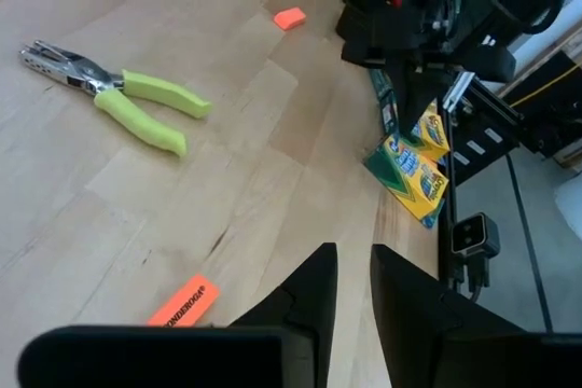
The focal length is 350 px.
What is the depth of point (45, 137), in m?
0.24
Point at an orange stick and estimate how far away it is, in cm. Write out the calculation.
Position in the image: (182, 302)
Endpoints: (172, 296), (197, 320)
Apparent size = sqrt((197 - 172)^2 + (320 - 296)^2) = 35 px
Real size ≈ 2.2 cm
Distance from the camera = focal length * real size / apparent size = 350 * 2.2 / 35 = 22.0 cm
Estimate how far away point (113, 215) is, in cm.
23.7
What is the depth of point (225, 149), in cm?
31.8
